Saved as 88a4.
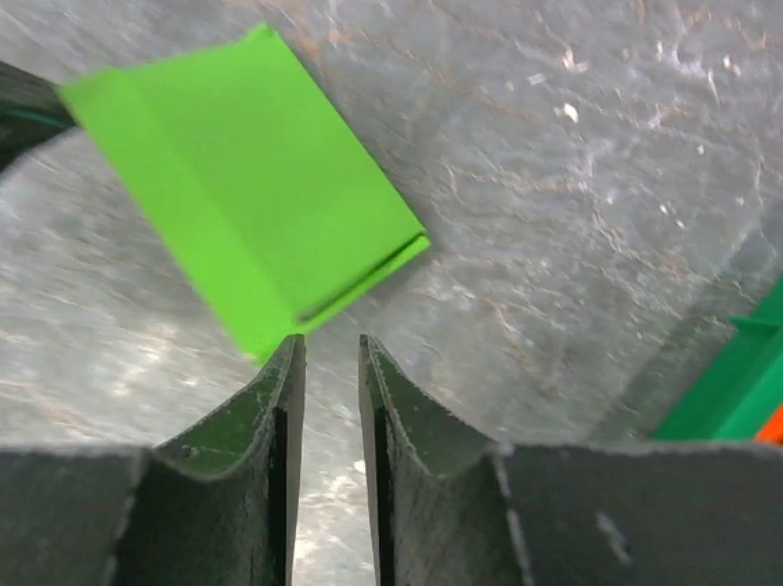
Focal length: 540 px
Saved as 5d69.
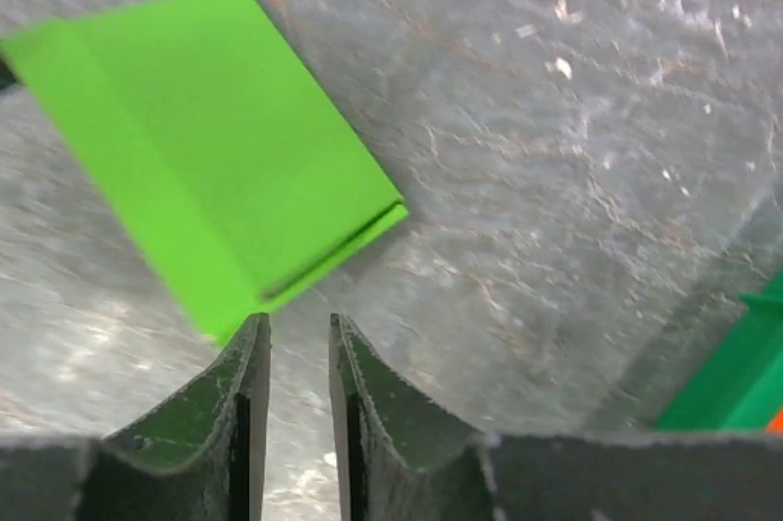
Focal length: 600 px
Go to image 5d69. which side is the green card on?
left

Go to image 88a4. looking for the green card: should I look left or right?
left

